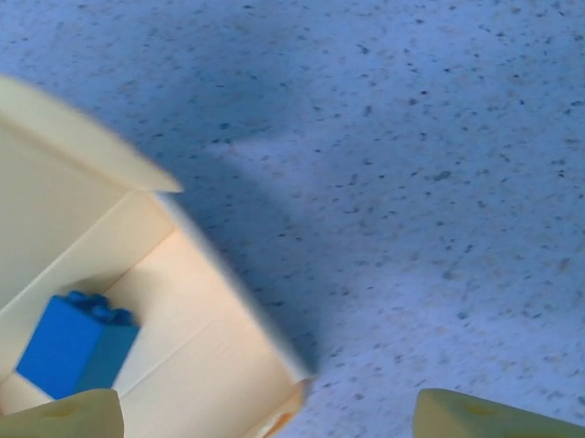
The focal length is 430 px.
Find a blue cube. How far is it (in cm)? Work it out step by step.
Location: (81, 342)
Endpoints: (36, 326), (120, 368)
Size in pixels = sqrt((120 - 36)^2 + (368 - 326)^2) = 94 px
Real size ≈ 4.2 cm
Distance = focal length * real size / size in pixels = 430 * 4.2 / 94 = 19.2 cm
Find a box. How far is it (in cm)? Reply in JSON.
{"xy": [35, 207], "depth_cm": 15.3}
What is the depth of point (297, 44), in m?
0.218
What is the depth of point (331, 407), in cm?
18.2
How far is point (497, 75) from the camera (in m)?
0.189
